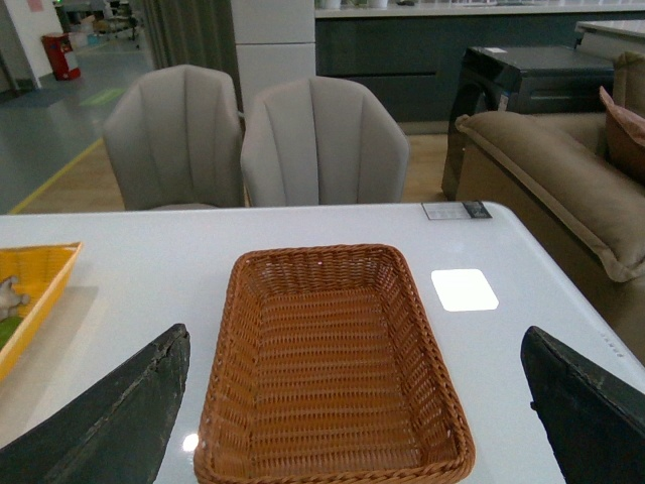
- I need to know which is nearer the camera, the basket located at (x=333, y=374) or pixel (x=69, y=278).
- the basket located at (x=333, y=374)
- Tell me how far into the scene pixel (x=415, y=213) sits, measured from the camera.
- 838 millimeters
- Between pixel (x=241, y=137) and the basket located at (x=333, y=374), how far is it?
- 968 millimeters
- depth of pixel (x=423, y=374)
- 432 millimeters
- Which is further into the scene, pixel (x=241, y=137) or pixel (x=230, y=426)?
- pixel (x=241, y=137)
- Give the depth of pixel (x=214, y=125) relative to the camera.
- 1304 millimeters
